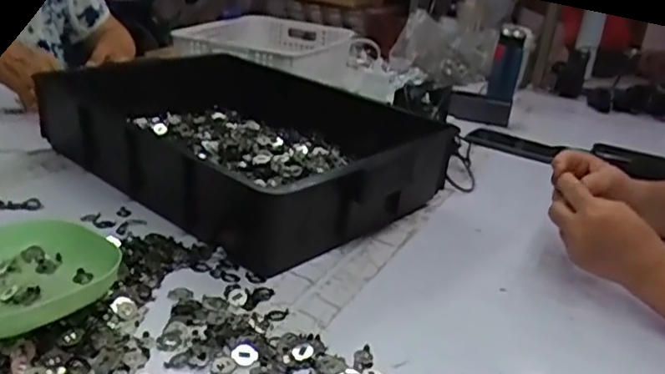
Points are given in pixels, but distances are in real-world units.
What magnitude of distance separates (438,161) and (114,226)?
405 millimetres

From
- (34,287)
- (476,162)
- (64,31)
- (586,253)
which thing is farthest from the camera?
(64,31)

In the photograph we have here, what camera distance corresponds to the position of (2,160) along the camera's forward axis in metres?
0.828

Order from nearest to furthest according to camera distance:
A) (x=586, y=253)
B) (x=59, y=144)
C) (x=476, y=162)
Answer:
(x=586, y=253)
(x=59, y=144)
(x=476, y=162)

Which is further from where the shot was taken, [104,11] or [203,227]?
[104,11]

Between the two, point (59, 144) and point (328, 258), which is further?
point (59, 144)

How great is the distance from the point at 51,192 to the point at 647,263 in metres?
0.676

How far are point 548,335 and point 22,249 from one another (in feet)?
1.590

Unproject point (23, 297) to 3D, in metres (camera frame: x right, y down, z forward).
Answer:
(-0.247, 0.089, 0.491)

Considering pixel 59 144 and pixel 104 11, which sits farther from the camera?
pixel 104 11

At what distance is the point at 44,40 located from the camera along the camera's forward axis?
51.65 inches

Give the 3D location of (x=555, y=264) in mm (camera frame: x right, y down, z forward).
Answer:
(260, 90, 715)

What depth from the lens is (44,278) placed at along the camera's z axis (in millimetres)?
523

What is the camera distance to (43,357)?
0.463m

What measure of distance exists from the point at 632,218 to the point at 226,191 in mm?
399

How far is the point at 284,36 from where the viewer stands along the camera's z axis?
1.409m

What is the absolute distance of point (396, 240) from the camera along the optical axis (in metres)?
0.729

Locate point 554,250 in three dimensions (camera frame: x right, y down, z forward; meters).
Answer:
(0.262, 0.074, 0.723)

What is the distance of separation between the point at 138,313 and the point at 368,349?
0.205 meters

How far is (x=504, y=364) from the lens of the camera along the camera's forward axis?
0.518 meters

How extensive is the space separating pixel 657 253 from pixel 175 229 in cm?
49.9

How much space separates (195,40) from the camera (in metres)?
1.105

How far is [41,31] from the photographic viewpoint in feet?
4.282
